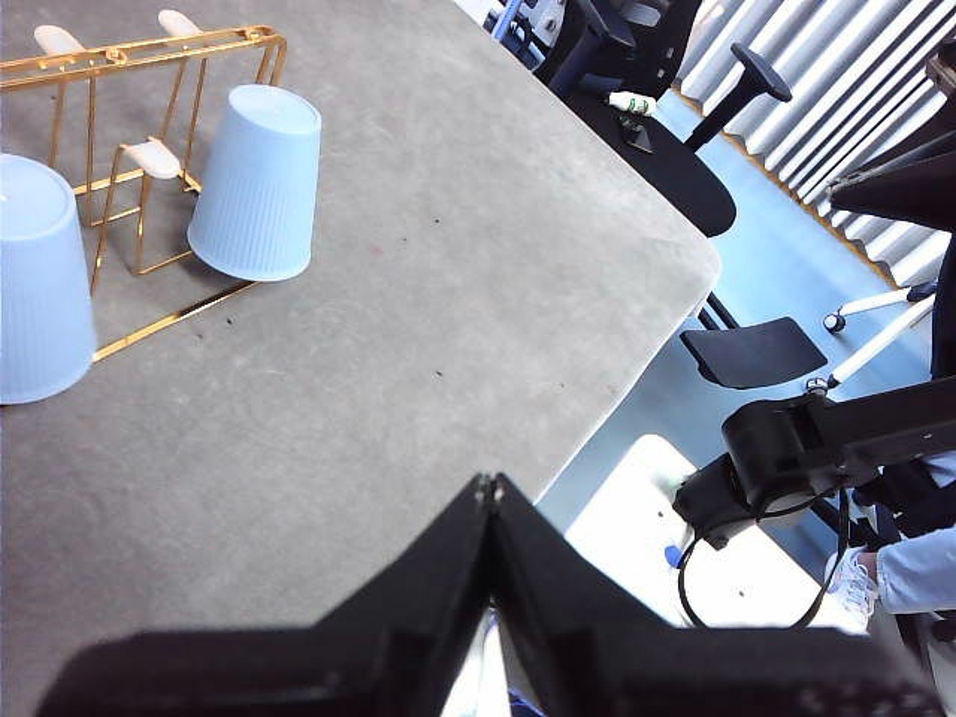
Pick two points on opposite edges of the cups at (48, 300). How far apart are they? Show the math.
Actual size ≈ 12.3 cm
Opposite edges: (48, 168), (48, 396)
Size in pixels = 396 − 168 = 228 px
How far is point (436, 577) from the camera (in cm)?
9.0
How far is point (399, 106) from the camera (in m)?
0.755
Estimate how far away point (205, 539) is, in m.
0.401
